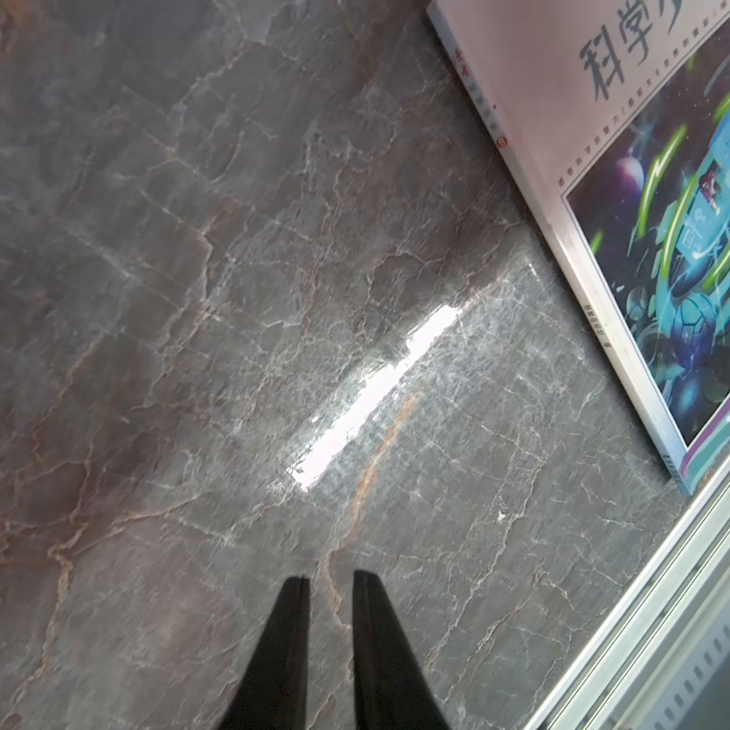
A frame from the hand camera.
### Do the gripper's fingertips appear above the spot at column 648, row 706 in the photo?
Yes.

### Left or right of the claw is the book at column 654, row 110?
Right.

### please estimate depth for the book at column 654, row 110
18.1 cm.

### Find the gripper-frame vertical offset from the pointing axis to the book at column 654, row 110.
9.9 cm up.

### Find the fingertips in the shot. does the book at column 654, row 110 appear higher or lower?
Higher.

